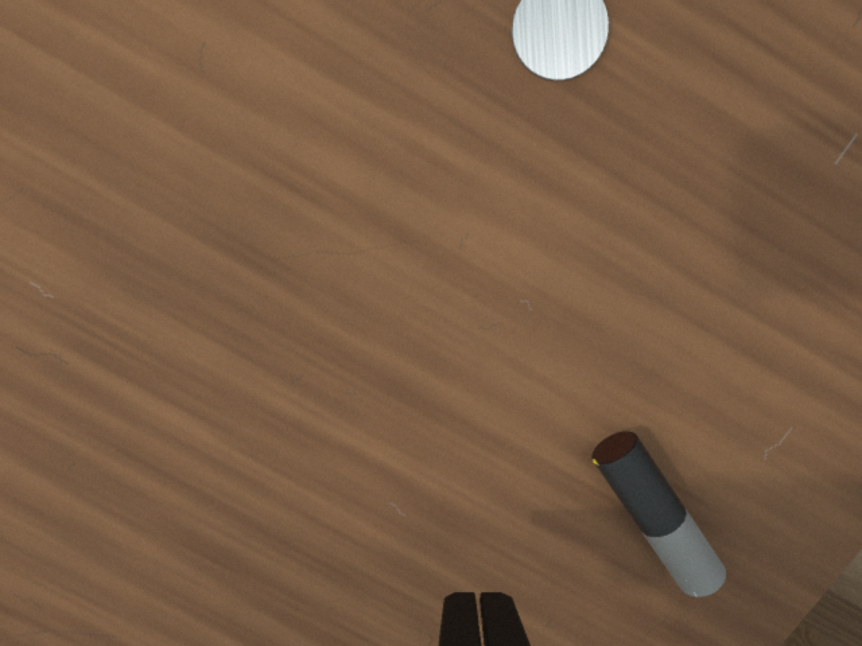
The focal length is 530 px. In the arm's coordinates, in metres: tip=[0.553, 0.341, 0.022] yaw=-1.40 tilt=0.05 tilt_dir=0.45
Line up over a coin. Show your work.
Coin: at (559, 37)
Spot straight below the gripper: (469, 509)
Error right in the picture ≈ 0.023 m
Error up in the picture ≈ 0.133 m
Picture right, in the arm's axes = (cos(yaw), sin(yaw)) = (cos(-1.40), sin(-1.40)) = (0.170, -0.985)
Picture up, in the arm's axes = (-sin(yaw), cos(yaw)) = (0.985, 0.170)
Move = error right · picture right + error up · picture up = 0.023 · (0.170, -0.985) + 0.133 · (0.985, 0.170) = (0.135, 0.000) m
Target = tip + move = (0.553, 0.341) + (0.135, 0.000) = (0.688, 0.341) m
Length of the move = √(0.135² + 0.000²) = 0.135 m
Lined up already (within 0.02 m)? 0.135 ≥ 0.02, so no
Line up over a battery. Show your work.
Battery: at (659, 513)
Spot straight below the gripper: (469, 509)
Error right in the picture ≈ 0.052 m
Error up in the picture ≈ 0.007 m
Picture right, in the arm's axes = (cos(yaw), sin(yaw)) = (cos(-1.40), sin(-1.40)) = (0.170, -0.985)
Picture up, in the arm's axes = (-sin(yaw), cos(yaw)) = (0.985, 0.170)
Move = error right · picture right + error up · picture up = 0.052 · (0.170, -0.985) + 0.007 · (0.985, 0.170) = (0.016, -0.050) m
Target = tip + move = (0.553, 0.341) + (0.016, -0.050) = (0.569, 0.291) m
Length of the move = √(0.016² + (-0.050)²) = 0.052 m
Lined up already (within 0.02 m)? 0.052 ≥ 0.02, so no
